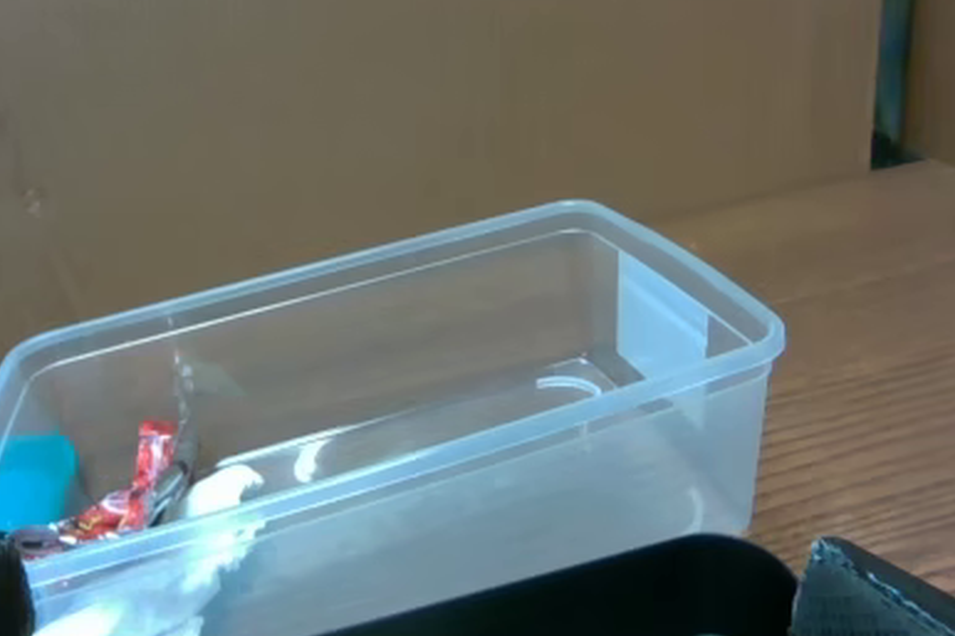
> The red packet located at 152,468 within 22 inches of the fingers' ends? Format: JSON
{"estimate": true}
